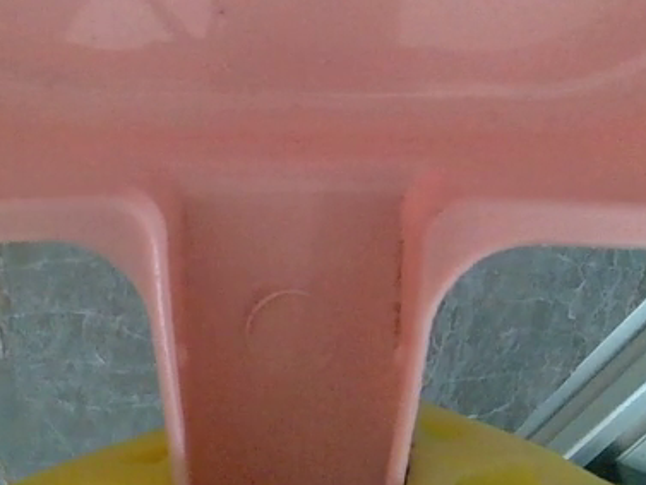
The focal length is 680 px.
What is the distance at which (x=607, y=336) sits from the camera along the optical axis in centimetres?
22.7

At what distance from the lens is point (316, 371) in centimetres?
6.9

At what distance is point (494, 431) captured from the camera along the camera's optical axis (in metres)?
0.082

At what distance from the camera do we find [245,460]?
72 mm

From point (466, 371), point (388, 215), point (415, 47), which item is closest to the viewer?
point (388, 215)

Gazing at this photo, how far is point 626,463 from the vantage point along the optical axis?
26.4 centimetres

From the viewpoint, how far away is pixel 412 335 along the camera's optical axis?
6.3 centimetres

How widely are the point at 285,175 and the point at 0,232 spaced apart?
25mm

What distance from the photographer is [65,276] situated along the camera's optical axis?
0.204m

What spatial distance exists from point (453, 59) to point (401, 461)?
48mm

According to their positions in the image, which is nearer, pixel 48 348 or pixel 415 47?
pixel 415 47

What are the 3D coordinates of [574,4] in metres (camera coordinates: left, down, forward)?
(-0.031, -0.030, 0.083)

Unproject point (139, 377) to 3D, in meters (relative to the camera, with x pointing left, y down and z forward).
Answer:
(0.063, 0.046, 0.230)

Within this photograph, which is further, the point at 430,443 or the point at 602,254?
the point at 602,254

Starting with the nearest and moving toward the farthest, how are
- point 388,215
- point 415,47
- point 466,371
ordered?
point 388,215
point 415,47
point 466,371

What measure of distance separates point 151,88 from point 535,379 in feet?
0.632

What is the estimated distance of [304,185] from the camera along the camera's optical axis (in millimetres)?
62

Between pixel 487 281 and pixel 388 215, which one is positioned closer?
pixel 388 215

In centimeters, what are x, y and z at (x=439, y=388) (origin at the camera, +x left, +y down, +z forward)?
(-3.9, 4.9, 23.8)

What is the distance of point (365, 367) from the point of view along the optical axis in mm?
69

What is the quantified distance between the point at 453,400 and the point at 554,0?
180 mm

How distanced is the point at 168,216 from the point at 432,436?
0.042m
